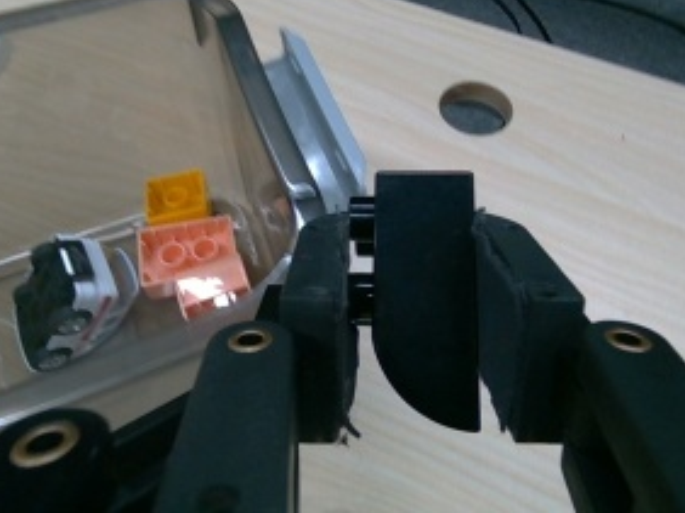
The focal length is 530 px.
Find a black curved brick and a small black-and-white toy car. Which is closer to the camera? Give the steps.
Black curved brick: pixel (426, 295), depth: about 9.9 cm
Small black-and-white toy car: pixel (64, 300), depth: about 22.8 cm
Compare the depths: 9.9 < 22.8
Closer: black curved brick
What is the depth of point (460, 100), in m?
0.378
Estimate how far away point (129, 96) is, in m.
0.252
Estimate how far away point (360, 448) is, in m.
0.246
